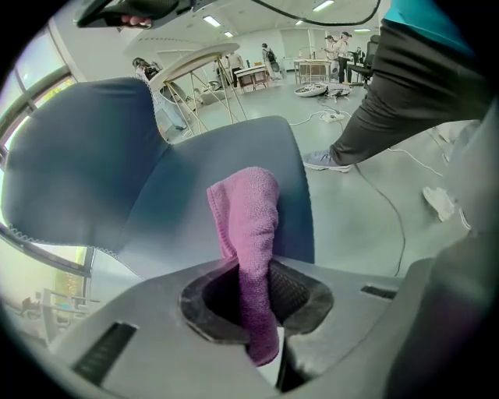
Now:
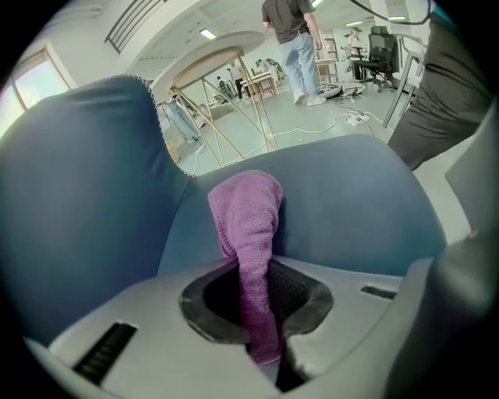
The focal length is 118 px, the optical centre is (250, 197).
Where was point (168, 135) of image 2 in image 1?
[158, 117]
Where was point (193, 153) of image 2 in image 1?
[180, 135]
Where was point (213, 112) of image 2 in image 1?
[205, 98]
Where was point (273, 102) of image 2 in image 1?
[262, 95]
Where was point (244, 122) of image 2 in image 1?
[231, 111]
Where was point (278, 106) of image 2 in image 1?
[265, 99]
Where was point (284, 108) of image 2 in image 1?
[269, 101]
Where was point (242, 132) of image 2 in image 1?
[227, 120]
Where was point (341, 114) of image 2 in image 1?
[318, 111]
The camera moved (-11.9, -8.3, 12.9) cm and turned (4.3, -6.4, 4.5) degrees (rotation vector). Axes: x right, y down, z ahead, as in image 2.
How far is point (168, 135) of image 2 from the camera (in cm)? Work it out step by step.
Same point in image 1: (158, 117)
Lens distortion: too large to triangulate
Depth by eye: about 210.5 cm
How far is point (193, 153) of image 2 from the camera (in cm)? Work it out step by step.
Same point in image 1: (180, 135)
Lens distortion: too large to triangulate
Depth by eye: about 160.7 cm
